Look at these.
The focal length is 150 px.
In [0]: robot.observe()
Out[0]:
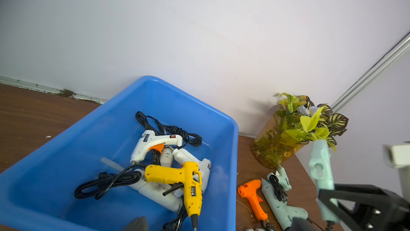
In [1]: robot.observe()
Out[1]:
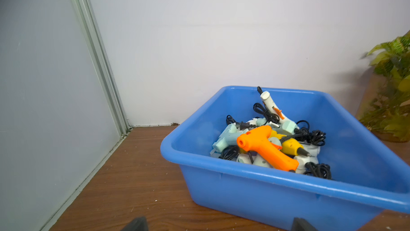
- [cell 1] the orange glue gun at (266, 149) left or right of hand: right
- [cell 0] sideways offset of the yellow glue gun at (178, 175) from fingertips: left 7.9 cm
